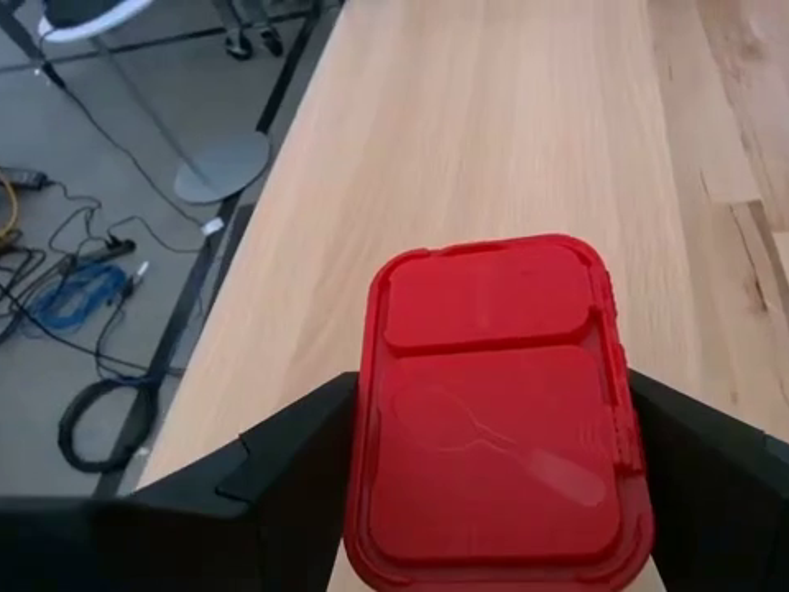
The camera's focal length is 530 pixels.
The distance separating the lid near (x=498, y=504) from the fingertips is 3.3 cm.
